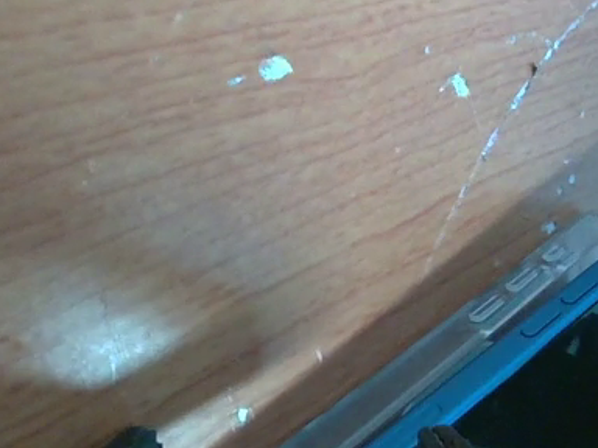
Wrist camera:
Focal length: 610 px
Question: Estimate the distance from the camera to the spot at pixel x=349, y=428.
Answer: 115 mm, roughly.

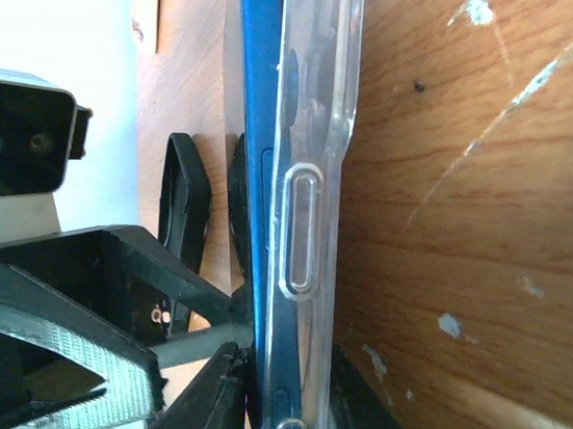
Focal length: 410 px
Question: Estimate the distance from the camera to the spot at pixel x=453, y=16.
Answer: 74 mm, roughly.

